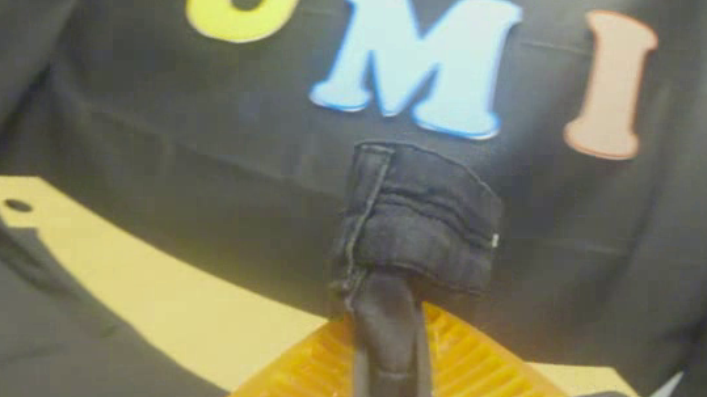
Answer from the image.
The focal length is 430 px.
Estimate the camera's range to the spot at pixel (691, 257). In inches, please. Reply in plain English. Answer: 23.7 inches.
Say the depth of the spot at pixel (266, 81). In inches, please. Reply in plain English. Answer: Depth: 34.5 inches.
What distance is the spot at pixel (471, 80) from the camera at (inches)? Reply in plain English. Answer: Approximately 29.7 inches.
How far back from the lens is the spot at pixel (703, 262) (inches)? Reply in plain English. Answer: Its depth is about 23.2 inches.
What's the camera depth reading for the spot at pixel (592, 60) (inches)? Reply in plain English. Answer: About 27.0 inches from the camera.
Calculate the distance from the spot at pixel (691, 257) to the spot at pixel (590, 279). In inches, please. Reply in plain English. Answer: It comes to 8.1 inches.
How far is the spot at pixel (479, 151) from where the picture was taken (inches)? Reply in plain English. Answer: 29.4 inches from the camera.
